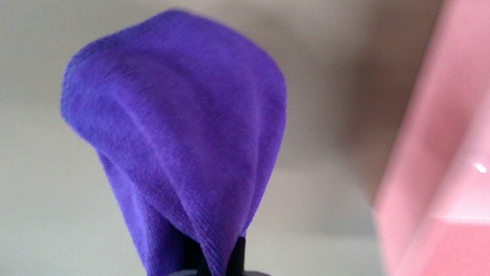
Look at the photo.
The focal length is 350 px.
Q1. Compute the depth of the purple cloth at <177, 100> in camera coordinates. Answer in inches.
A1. About 6.3 in from the camera.

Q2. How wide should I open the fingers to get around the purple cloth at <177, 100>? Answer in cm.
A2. 11.3 cm or so.

